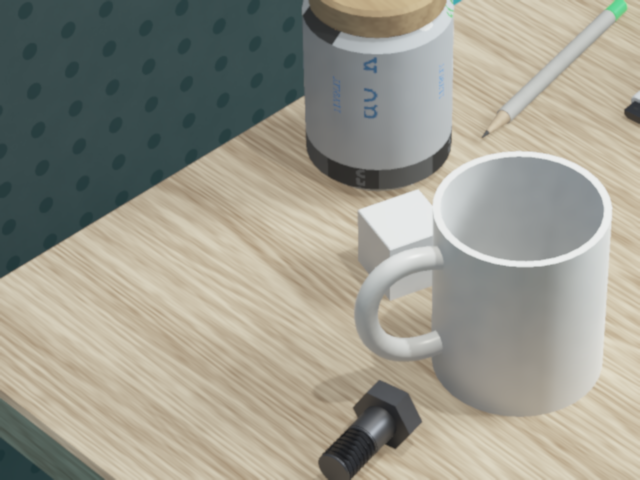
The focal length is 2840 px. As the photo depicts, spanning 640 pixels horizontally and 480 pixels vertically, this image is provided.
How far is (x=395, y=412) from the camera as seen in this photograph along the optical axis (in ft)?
3.79

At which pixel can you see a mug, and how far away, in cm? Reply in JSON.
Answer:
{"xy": [505, 307], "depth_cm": 114.5}

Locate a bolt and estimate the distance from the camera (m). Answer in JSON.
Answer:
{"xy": [371, 431], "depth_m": 1.152}

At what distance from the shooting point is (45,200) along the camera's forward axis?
1.62 meters

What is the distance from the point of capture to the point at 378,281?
115.1cm

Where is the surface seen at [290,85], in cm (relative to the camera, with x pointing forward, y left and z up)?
(173.3, 1.8, 9.4)

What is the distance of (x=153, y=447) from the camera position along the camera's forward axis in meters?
1.17

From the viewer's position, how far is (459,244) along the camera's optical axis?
114.1 centimetres

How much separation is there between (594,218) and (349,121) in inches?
5.59

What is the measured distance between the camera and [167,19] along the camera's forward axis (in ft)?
5.32

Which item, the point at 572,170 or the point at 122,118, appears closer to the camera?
the point at 572,170

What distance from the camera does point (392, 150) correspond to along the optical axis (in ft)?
4.18

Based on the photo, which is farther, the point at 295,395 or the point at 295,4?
the point at 295,4

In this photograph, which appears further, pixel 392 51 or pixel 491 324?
pixel 392 51

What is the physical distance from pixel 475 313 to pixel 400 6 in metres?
0.15

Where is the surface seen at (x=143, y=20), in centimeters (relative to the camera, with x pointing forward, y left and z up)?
(160.6, 10.0, 12.4)

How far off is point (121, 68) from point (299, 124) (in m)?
0.30

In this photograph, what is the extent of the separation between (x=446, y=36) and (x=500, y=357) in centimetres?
16.7

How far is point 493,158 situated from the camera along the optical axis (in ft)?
3.88
